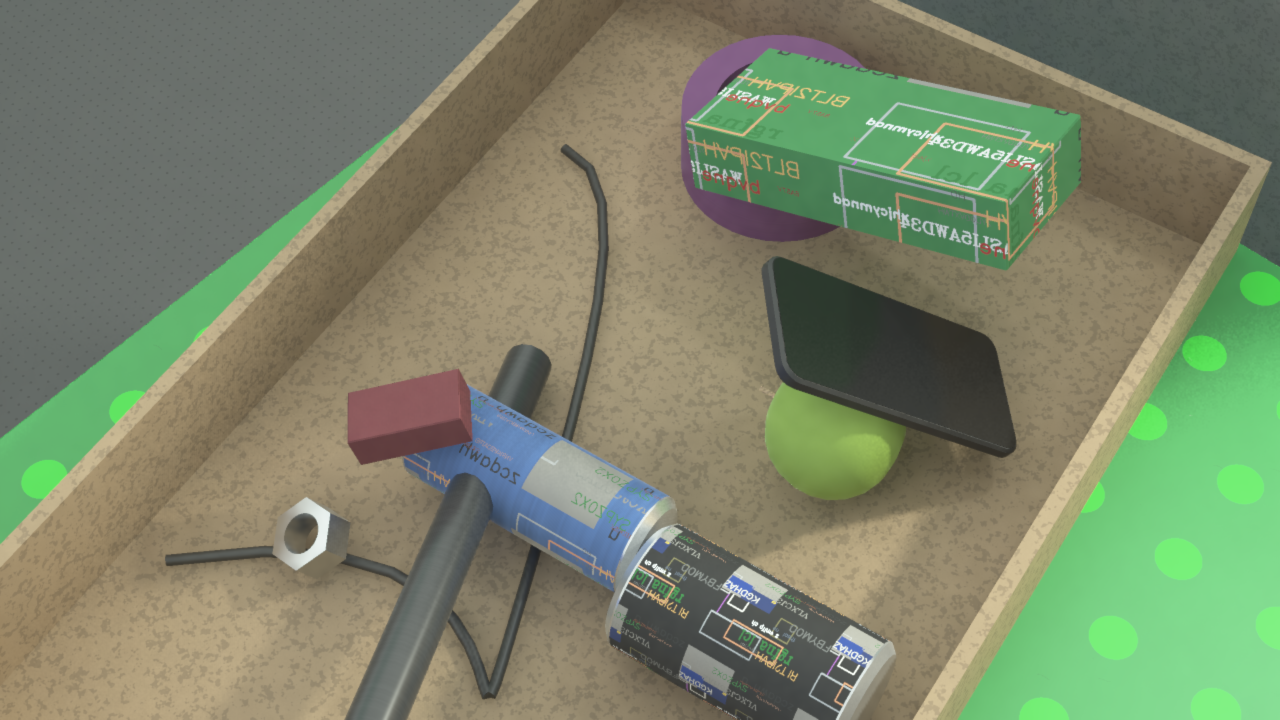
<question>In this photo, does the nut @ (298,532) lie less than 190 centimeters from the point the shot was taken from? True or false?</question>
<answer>true</answer>
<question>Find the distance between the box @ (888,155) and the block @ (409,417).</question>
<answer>26.6 centimeters</answer>
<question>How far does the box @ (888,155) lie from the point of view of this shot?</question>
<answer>92.5 centimeters</answer>
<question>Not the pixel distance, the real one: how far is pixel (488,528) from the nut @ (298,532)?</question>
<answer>9.4 centimeters</answer>
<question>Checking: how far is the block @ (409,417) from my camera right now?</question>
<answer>89.3 centimeters</answer>
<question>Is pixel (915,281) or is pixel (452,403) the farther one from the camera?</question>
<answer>pixel (915,281)</answer>
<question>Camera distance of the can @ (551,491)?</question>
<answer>89.5 centimeters</answer>
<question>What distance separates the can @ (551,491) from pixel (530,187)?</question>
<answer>24.1 centimeters</answer>
